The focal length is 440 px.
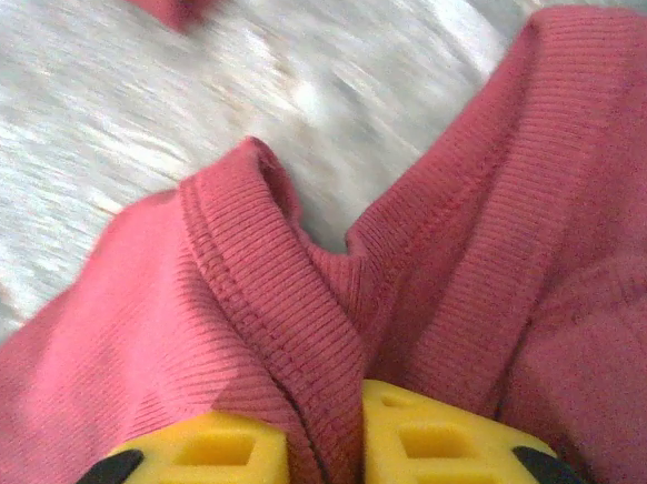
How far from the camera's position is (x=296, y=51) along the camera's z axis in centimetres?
13.3

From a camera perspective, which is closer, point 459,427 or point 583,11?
point 459,427

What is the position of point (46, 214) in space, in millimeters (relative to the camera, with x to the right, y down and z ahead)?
(-95, -9, 147)

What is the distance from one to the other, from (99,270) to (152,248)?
2.4 centimetres

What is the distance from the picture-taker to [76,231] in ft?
0.472

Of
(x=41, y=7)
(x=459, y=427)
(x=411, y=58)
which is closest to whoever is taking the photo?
(x=459, y=427)

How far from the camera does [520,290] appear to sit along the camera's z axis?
98 mm

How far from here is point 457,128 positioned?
4.39 inches

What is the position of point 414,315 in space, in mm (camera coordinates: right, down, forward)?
(22, 18, 106)

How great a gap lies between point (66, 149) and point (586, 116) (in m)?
0.157

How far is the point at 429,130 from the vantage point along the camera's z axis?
0.122 meters

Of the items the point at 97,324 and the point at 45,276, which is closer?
the point at 97,324

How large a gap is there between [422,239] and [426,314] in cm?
1.8

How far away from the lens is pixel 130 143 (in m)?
0.143

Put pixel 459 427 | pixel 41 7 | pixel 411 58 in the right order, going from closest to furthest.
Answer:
pixel 459 427 → pixel 411 58 → pixel 41 7

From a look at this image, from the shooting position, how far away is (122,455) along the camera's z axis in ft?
0.207

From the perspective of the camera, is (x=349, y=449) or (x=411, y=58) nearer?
(x=349, y=449)

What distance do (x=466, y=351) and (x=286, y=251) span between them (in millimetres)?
48

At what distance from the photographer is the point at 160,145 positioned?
140 mm

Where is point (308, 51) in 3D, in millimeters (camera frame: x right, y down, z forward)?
(-5, -59, 132)

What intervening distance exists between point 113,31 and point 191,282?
11.5 centimetres

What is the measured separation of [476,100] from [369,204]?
0.128 ft

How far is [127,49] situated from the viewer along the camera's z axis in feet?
0.483
